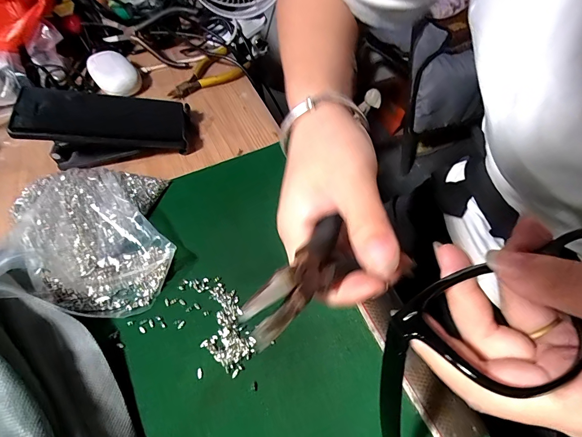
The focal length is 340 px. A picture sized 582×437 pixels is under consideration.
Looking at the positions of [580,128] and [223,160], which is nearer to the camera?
[580,128]

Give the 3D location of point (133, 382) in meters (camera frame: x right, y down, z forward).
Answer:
(-0.119, 0.123, 0.257)

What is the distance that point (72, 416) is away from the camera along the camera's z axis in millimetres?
220

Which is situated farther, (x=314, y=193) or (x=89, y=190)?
(x=89, y=190)

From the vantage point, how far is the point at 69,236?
0.31 m

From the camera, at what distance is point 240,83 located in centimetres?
47.4

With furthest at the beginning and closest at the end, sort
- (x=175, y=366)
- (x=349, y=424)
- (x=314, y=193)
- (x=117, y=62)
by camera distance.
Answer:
(x=117, y=62), (x=175, y=366), (x=349, y=424), (x=314, y=193)

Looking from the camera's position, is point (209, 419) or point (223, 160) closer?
point (209, 419)

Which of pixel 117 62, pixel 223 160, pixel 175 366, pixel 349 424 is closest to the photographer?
pixel 349 424

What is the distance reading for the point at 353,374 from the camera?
0.816 ft

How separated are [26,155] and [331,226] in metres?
0.41

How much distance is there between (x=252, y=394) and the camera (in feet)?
0.80

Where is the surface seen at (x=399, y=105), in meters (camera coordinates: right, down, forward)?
(0.481, -0.499, 1.511)

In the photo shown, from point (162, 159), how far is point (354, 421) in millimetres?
326

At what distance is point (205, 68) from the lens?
495mm

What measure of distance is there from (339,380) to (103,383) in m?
0.17

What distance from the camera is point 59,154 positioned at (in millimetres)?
388

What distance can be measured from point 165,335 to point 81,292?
0.287 ft

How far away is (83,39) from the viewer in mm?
536

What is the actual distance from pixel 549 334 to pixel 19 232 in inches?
15.52

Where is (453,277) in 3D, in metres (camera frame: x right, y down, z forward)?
(0.071, 0.026, 0.149)

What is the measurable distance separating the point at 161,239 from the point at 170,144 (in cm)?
12.0

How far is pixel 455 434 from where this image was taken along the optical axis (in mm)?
217
